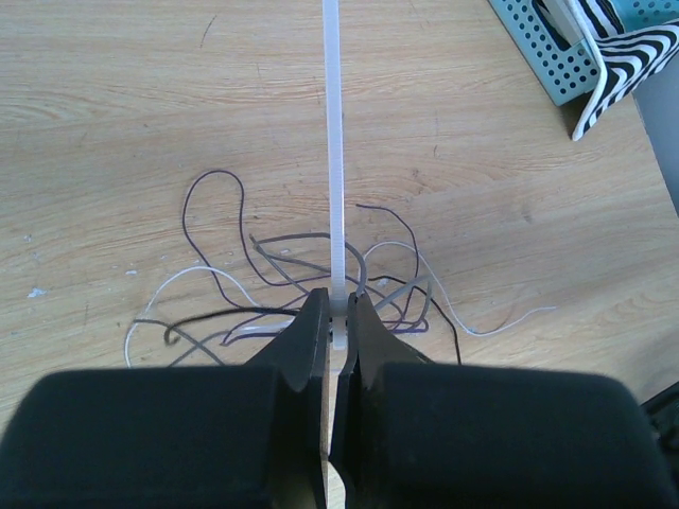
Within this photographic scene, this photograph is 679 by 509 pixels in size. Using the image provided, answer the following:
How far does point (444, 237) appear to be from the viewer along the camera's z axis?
1.524 feet

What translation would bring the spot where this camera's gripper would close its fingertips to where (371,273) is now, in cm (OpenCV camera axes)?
(3.9, 0.0, 27.3)

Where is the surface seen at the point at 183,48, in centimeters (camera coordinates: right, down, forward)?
(-15.0, -19.8, 39.2)

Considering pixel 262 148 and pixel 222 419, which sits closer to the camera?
pixel 222 419

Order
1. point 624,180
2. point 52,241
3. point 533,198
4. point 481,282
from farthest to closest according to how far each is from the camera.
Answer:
point 624,180, point 533,198, point 481,282, point 52,241

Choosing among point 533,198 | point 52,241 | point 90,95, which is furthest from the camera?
point 533,198

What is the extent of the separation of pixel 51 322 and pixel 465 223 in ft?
1.35

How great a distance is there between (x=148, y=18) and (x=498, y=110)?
41.4 cm

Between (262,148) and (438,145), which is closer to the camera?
(262,148)

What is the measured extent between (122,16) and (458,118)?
0.37 m

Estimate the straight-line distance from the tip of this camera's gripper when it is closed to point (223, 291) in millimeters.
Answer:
235

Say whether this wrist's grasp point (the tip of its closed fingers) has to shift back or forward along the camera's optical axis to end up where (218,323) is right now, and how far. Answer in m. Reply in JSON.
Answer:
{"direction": "forward", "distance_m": 0.208}

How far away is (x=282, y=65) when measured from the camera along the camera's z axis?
1.410 feet

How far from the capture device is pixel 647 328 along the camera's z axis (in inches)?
22.14

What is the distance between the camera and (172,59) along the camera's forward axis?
0.39 m

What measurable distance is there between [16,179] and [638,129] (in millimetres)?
798

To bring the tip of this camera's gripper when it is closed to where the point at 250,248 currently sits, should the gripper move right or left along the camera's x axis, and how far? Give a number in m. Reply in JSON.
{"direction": "left", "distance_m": 0.075}

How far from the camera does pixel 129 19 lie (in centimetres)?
37.9

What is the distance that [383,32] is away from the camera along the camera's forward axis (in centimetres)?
48.8

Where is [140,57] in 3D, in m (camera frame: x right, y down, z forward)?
(-0.182, -0.181, 0.376)

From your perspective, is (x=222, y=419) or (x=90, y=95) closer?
(x=222, y=419)

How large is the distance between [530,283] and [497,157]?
16.1 cm

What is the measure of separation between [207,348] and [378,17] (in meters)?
0.42

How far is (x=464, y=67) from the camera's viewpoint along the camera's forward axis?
527mm

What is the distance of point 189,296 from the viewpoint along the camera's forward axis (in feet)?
1.16

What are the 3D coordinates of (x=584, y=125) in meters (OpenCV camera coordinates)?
(0.330, -0.176, 0.557)

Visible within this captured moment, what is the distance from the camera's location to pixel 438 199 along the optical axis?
0.47 metres
